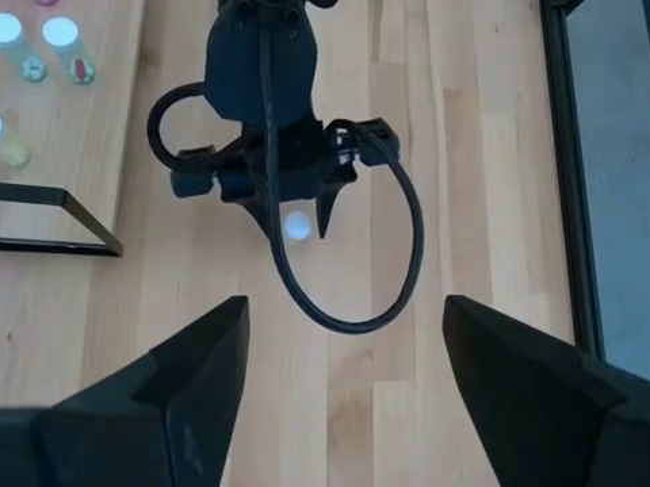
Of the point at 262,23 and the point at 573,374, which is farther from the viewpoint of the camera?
the point at 262,23

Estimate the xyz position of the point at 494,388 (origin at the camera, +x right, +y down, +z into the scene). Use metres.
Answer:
(0.032, 0.028, 0.086)

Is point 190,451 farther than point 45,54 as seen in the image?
No

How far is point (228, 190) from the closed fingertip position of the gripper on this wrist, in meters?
0.262

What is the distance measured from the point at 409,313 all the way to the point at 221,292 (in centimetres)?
20.2

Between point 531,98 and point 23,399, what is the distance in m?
0.659

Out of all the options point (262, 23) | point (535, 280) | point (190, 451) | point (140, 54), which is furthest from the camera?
point (535, 280)

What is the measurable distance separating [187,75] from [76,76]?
0.391 feet

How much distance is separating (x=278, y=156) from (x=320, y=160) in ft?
0.091

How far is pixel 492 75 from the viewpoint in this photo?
0.567 metres

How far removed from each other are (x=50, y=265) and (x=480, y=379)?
43.2 cm

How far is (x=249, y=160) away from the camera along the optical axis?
325mm

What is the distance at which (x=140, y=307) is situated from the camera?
16.47 inches

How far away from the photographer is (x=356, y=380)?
454mm

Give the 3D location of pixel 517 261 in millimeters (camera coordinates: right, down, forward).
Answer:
(224, 21, 523)

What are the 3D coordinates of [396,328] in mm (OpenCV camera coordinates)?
(75, 90, 474)

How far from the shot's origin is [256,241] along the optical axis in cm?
45.8

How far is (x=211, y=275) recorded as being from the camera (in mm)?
440

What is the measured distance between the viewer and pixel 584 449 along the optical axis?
0.205ft

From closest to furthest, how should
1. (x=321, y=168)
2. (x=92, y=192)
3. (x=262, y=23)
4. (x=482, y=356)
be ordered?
(x=482, y=356)
(x=262, y=23)
(x=321, y=168)
(x=92, y=192)

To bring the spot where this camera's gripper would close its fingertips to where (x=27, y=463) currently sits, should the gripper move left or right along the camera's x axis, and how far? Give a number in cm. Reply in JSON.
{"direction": "left", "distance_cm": 2.8}

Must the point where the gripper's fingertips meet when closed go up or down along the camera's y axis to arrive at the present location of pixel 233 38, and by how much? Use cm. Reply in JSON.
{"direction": "up", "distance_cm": 12.4}

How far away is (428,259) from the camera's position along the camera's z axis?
19.62 inches

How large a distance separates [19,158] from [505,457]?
0.431m

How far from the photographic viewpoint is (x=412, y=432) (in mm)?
457

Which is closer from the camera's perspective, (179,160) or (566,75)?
(179,160)

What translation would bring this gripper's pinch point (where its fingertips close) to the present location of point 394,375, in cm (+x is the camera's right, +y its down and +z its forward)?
(6.8, 12.0, 35.5)
